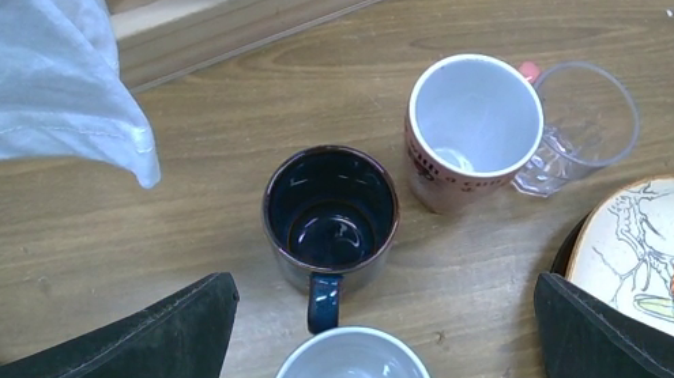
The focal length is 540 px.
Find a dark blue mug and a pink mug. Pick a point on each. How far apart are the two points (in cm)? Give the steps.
Dark blue mug: at (331, 212), depth ~ 31.1 cm
Pink mug: at (474, 117), depth ~ 31.2 cm
Difference across the image ~ 10.0 cm
Depth difference = 31.2 - 31.1 = 0.1 cm
Total distance = sqrt(difference across the image**2 + depth difference**2) = sqrt(10.0**2 + 0.1**2) = 10.0 cm
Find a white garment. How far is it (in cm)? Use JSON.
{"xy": [46, 94], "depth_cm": 14.2}
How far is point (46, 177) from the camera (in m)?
0.314
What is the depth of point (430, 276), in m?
0.327
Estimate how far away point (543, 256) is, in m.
0.341
